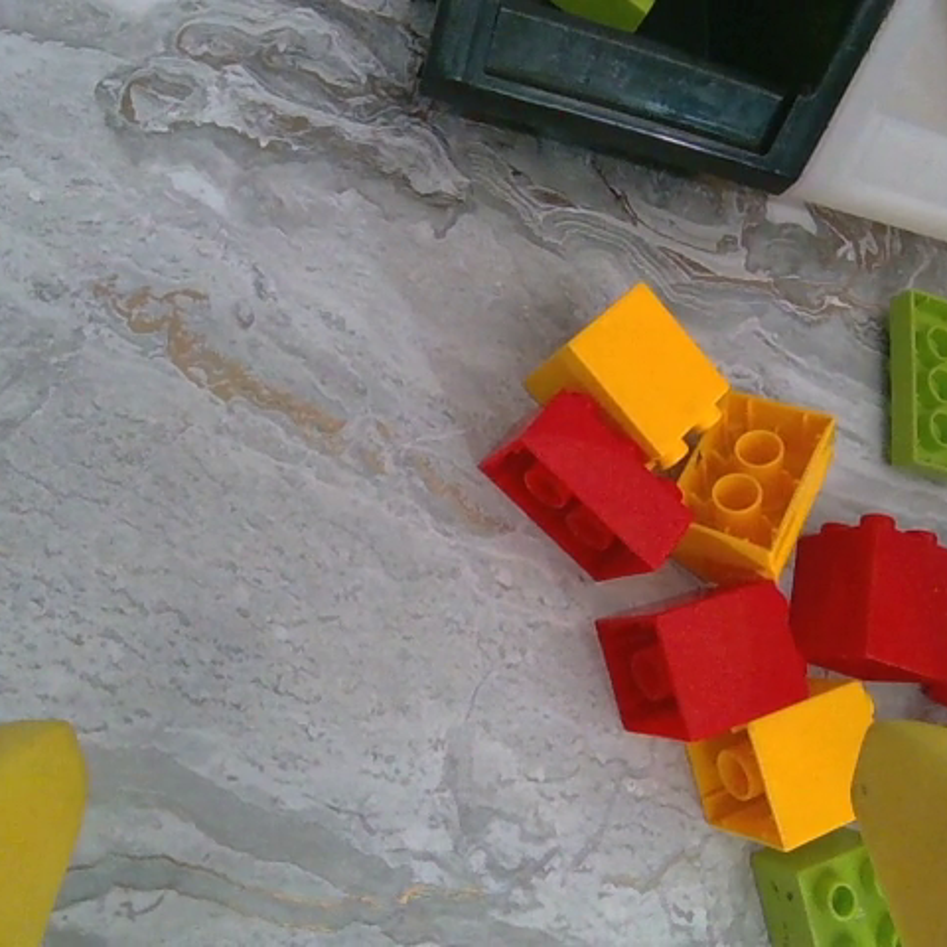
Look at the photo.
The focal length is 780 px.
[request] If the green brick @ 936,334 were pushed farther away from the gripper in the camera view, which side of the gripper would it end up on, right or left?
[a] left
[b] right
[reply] [b]
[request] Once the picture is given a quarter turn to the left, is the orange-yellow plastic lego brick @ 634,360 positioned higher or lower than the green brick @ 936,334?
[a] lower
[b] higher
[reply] [a]
